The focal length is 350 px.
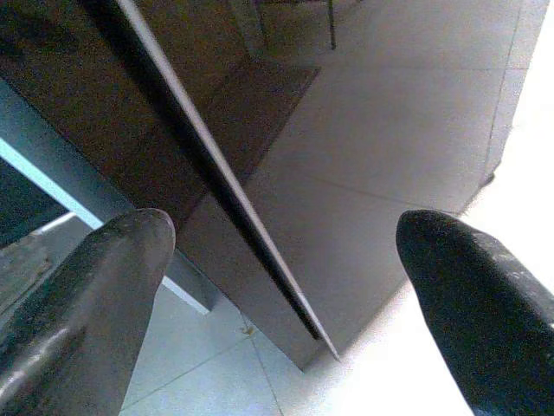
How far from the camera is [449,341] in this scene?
0.077 meters

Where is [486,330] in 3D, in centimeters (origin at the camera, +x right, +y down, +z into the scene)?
(3.9, 2.4, 6.6)

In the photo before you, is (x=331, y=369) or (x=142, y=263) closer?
(x=142, y=263)

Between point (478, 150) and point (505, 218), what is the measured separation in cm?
20.4

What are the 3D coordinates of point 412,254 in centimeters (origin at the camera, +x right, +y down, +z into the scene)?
(3.6, 1.3, 9.3)

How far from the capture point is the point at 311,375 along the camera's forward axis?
765 mm

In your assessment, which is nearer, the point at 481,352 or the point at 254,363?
the point at 481,352

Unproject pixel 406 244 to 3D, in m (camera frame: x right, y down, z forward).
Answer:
(0.036, 0.011, 0.097)

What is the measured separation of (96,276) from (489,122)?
76.1cm

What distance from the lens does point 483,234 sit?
0.254 feet

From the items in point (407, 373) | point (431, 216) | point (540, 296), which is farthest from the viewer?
point (407, 373)

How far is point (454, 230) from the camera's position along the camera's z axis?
7.8 centimetres

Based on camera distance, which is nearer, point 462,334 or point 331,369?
point 462,334

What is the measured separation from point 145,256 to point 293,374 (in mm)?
795

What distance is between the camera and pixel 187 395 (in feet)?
2.766

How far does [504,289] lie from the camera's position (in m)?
0.063

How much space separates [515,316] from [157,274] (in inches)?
3.00

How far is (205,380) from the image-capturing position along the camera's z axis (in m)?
0.848

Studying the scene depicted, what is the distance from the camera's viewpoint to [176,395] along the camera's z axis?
852 mm

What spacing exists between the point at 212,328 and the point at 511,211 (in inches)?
30.58

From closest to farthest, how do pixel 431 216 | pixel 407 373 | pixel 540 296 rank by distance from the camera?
pixel 540 296, pixel 431 216, pixel 407 373

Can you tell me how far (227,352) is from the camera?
867 mm

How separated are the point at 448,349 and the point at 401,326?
2.337 feet
